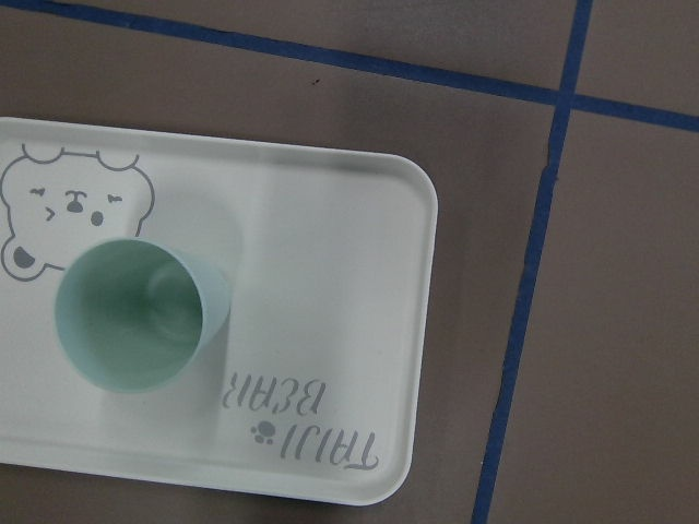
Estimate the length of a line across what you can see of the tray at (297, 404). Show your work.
Real size ≈ 22.1 cm
Opposite edges: (187, 484), (221, 138)
Size in the image = √((221 − 187)² + (484 − 138)²) = 348 px
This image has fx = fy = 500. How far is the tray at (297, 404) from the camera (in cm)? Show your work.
Depth = focal length × real size ÷ size in the image = 500 × 22.1 ÷ 348 = 31.8 cm
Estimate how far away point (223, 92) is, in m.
0.327
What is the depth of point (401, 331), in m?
0.322
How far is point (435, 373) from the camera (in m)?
0.324
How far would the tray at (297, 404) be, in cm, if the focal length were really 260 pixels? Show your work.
Depth = focal length × real size ÷ size in the image = 260 × 22.1 ÷ 348 = 16.5 cm
